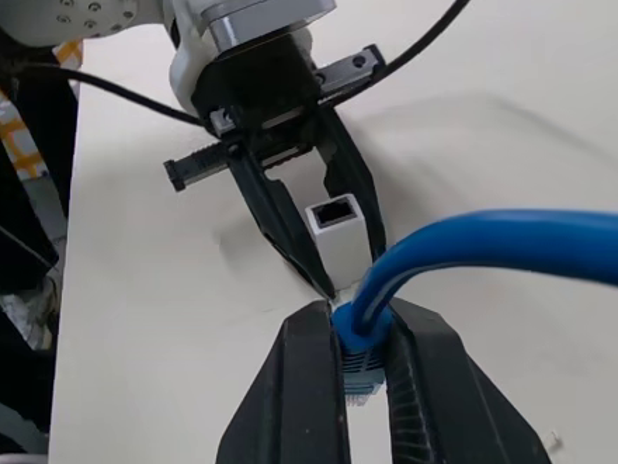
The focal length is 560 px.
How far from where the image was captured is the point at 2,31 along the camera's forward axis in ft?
0.85

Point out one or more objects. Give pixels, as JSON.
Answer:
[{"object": "blue cable", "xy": [530, 246]}]

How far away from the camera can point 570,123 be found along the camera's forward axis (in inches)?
10.88

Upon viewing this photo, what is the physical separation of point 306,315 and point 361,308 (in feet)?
0.03

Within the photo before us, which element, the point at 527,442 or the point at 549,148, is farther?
the point at 549,148

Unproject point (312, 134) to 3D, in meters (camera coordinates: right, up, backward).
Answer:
(0.001, 0.043, -0.252)

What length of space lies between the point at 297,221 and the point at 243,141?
1.58 inches

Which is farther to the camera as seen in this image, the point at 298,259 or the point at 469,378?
the point at 298,259

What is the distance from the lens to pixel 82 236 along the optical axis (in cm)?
31.3

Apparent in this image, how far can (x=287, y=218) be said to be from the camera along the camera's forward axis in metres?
0.22

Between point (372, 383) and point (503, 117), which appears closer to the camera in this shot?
point (372, 383)

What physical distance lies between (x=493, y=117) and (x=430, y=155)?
4.2 centimetres

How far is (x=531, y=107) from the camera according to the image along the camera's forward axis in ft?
0.96

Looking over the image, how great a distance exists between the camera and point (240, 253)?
10.45 inches

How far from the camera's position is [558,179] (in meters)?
0.25

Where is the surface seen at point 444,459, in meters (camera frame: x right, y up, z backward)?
(0.015, -0.025, -0.060)

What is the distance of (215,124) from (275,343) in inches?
6.37

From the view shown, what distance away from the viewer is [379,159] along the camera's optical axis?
0.948 feet
